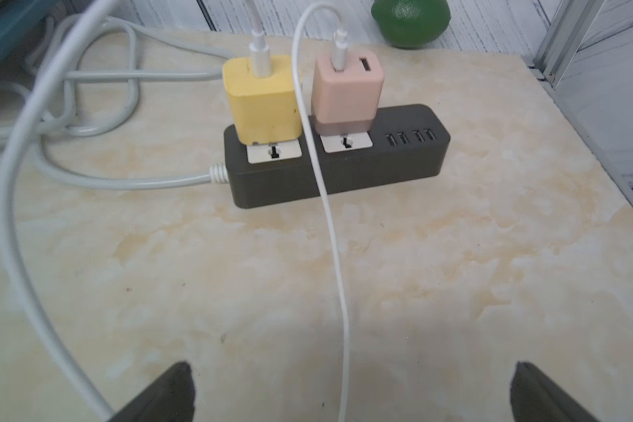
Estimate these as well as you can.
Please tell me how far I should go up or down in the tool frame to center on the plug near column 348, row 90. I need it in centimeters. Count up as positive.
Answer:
4.9
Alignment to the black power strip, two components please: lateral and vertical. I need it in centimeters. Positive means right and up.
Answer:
[3.1, 1.6]
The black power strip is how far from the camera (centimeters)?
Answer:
21.9
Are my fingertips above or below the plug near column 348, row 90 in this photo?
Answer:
below
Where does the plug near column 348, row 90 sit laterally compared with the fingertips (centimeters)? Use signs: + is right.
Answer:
-1.0
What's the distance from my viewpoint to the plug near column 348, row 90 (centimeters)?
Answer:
18.8
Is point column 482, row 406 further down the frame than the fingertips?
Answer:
yes
